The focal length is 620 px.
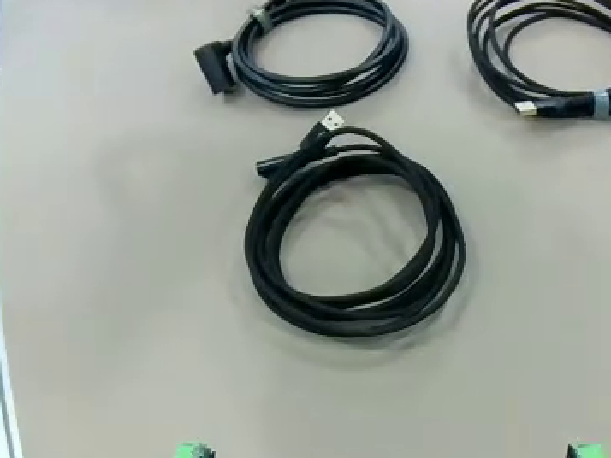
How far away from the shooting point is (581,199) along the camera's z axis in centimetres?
37.3

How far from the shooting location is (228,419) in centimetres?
33.9

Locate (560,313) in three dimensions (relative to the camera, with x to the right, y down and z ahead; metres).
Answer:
(0.147, 0.047, 0.332)

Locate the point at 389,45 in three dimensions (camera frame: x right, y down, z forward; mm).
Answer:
(63, -146, 471)

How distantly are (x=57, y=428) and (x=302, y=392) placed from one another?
16.4 cm

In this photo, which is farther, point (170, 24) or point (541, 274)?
point (170, 24)

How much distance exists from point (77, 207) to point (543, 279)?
0.345 meters

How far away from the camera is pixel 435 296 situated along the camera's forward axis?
0.347 meters

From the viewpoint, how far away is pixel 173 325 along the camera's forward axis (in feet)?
1.259

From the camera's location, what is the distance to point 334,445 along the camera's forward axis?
1.044 feet

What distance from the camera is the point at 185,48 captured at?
550 millimetres

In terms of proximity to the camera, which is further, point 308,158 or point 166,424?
point 308,158

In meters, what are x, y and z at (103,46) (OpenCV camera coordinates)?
(-0.205, -0.187, 0.588)

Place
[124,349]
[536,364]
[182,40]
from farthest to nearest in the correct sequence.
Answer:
[182,40] > [124,349] > [536,364]

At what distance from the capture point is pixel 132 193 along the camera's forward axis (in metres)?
0.457

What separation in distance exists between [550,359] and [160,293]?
248 millimetres

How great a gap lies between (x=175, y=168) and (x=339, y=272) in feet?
0.536

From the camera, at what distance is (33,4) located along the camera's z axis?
697mm

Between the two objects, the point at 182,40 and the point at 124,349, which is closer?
the point at 124,349

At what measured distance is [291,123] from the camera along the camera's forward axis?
46.3cm

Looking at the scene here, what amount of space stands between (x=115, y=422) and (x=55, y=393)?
0.178 feet

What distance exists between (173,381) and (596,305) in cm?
25.7

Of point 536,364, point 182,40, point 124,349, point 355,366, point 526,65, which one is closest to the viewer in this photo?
point 536,364
